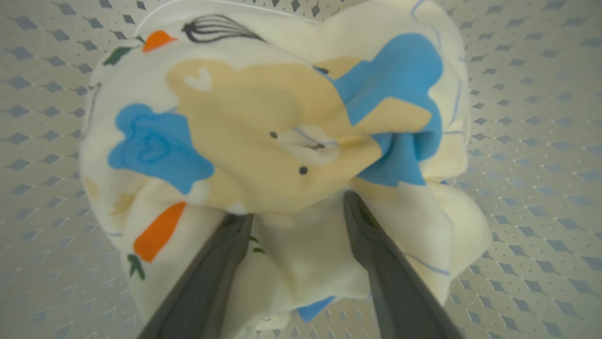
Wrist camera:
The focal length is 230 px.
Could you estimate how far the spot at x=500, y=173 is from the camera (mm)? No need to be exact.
~188 mm
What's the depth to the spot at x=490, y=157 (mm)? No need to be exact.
~183 mm
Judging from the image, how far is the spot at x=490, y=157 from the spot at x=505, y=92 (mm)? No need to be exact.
~50 mm
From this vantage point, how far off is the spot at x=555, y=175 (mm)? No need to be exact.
~193 mm
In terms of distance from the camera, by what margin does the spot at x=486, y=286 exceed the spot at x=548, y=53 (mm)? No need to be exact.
~52 mm
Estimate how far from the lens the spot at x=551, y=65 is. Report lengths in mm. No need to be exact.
~167 mm
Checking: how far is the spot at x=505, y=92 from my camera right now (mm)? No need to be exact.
~168 mm
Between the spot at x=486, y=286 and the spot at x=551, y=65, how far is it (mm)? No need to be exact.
~199 mm
